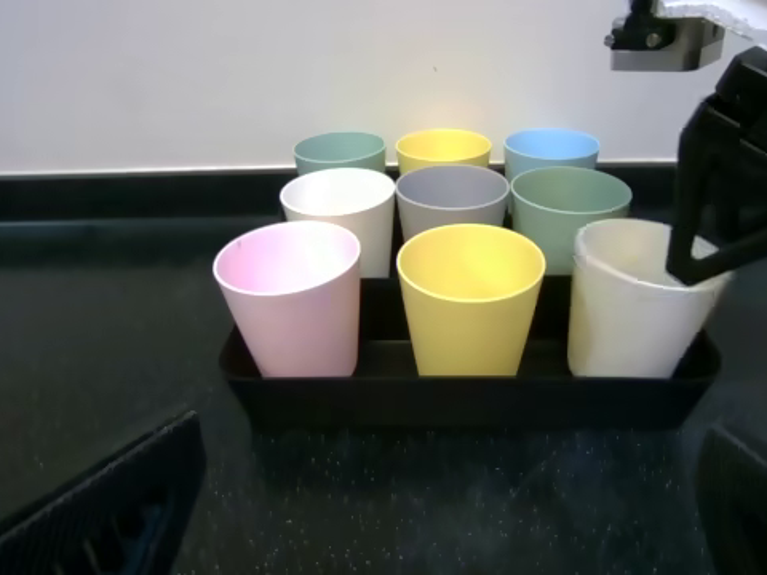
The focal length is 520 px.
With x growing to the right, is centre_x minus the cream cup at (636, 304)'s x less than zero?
yes
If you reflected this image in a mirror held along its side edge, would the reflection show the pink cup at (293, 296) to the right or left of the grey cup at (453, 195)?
right
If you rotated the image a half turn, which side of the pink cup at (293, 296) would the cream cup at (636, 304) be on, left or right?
left
